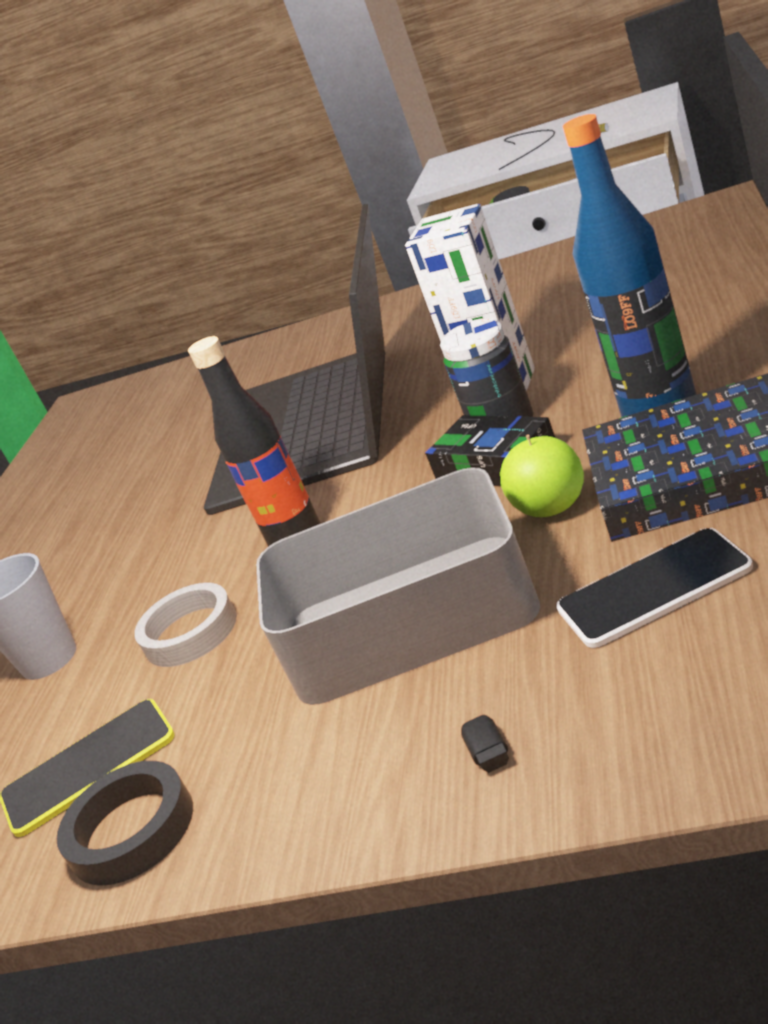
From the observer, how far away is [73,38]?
3869 millimetres

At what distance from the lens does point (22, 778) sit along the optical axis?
1030mm

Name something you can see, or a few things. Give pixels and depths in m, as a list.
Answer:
- box (483, 443): 1.175 m

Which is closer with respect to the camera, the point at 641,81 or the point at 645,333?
the point at 645,333

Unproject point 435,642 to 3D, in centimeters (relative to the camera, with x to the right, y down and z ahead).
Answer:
(4.2, 10.6, 96.3)

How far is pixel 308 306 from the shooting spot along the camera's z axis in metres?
4.248

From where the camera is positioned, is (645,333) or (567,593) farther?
(645,333)

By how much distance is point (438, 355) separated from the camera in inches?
58.84

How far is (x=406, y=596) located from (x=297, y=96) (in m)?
3.226

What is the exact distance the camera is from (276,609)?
1047 mm

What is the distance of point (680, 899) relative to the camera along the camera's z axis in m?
1.667

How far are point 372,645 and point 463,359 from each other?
369 mm

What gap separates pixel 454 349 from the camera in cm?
120.0

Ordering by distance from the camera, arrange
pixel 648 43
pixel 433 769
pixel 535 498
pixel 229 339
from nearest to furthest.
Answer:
pixel 433 769
pixel 535 498
pixel 648 43
pixel 229 339

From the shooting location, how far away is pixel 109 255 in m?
4.297

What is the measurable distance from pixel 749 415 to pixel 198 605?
1.816 feet

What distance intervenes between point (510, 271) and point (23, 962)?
1113mm

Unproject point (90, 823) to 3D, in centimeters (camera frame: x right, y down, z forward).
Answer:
(-23.4, 24.8, 94.3)
